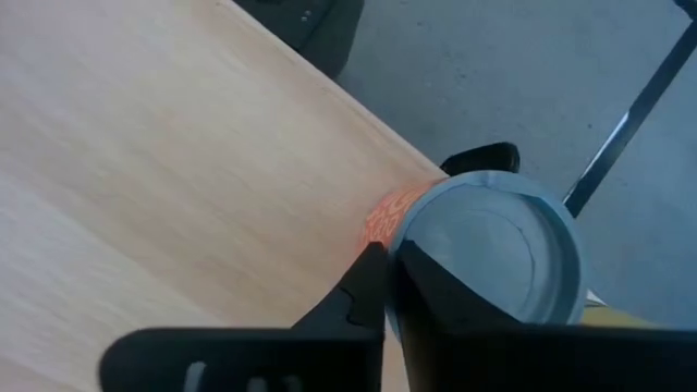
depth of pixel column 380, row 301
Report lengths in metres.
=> 0.067 m
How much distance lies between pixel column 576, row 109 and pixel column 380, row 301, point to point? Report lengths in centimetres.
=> 122.4 cm
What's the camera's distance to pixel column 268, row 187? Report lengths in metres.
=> 0.148 m
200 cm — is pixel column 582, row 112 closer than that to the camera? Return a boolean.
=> True
